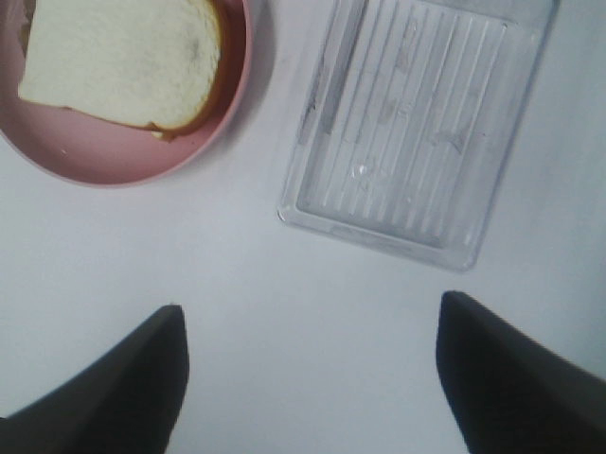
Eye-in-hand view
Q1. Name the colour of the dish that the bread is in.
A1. Pink

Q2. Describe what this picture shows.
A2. Two dark gripper fingers are over a pale surface with sliced bread in a pink dish at the upper left and a ridged, clear or greyish tray at the upper right.

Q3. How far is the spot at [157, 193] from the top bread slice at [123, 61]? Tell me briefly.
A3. The distance is about 0.101 m.

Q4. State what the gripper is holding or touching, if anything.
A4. The gripper is not holding or touching anything.

